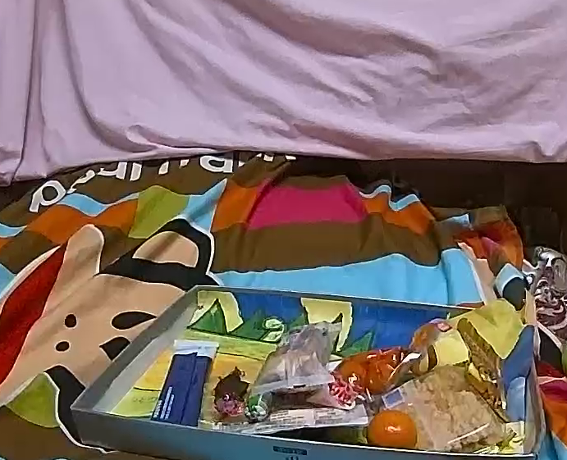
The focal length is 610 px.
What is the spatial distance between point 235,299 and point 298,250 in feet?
0.330

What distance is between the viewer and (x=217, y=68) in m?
0.916

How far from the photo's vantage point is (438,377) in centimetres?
46.7

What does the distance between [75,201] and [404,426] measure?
0.562 m

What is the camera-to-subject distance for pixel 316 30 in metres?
0.859

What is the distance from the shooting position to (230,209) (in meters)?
0.771

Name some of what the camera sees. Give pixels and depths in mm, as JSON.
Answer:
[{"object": "crumbly cracker pack", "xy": [451, 410], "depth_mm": 423}, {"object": "pink sheet", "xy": [356, 2], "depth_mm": 839}, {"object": "small orange fruit", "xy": [391, 428], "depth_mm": 388}, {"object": "shallow grey metal tray", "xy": [307, 454], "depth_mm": 397}, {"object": "orange sweet", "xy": [369, 368], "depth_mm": 492}, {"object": "dark blue packet", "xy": [180, 386], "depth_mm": 528}]

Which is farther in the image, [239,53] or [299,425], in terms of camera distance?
[239,53]

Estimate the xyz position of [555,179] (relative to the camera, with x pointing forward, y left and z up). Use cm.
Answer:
(94.0, -44.1, 9.6)

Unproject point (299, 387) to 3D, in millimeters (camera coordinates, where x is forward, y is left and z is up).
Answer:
(452, -12, -118)

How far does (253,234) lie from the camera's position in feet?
2.432

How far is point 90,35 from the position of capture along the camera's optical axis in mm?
1013

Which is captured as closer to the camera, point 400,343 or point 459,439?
point 459,439

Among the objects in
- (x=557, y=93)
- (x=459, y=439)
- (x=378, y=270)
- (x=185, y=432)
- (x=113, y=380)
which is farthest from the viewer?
(x=557, y=93)

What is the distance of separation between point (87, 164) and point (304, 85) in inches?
13.81

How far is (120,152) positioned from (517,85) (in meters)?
0.575

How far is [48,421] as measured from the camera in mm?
483

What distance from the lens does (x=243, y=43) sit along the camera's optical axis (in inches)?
36.04
